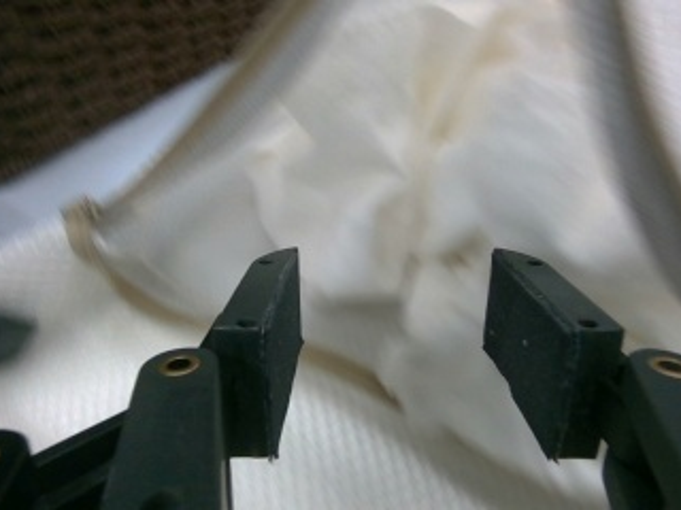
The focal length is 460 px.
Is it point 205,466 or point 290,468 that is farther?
point 290,468

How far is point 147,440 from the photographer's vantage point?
56 millimetres

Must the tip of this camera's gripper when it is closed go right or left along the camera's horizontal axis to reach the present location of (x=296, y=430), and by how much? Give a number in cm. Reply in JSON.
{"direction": "left", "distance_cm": 2.6}

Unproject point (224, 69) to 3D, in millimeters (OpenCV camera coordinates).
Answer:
(-74, -120, 298)

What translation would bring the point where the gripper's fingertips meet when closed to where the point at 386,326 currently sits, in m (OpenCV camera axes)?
(0.004, 0.019, 0.056)

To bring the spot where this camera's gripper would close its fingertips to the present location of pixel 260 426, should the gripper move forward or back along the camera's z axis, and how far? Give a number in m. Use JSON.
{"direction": "back", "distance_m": 0.035}

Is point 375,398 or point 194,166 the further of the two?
point 194,166

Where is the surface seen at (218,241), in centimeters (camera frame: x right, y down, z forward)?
(-5.0, -0.6, 19.3)

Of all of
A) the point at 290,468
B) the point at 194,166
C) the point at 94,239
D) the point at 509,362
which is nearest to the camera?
the point at 509,362

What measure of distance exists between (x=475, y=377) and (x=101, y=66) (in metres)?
0.227

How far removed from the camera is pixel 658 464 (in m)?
0.055

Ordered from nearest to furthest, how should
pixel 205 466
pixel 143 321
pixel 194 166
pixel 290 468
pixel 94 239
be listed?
pixel 205 466, pixel 290 468, pixel 143 321, pixel 94 239, pixel 194 166

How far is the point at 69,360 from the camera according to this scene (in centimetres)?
15.9

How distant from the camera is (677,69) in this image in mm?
314

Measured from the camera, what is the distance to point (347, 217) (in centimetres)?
19.6

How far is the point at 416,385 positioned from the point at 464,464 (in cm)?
2.8

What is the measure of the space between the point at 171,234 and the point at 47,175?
8.4cm

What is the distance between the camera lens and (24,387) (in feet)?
0.495

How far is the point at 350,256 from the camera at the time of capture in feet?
0.601

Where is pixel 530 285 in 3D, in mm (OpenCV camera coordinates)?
(36, 6, 87)

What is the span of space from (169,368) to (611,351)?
0.224ft

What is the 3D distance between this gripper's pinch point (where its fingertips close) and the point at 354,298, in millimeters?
63

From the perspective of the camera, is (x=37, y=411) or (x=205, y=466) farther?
(x=37, y=411)

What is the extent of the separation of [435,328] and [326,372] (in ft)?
0.135

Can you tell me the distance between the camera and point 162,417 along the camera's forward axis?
60 millimetres

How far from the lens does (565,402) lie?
7.3 cm

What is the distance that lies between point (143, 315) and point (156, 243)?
0.106 feet
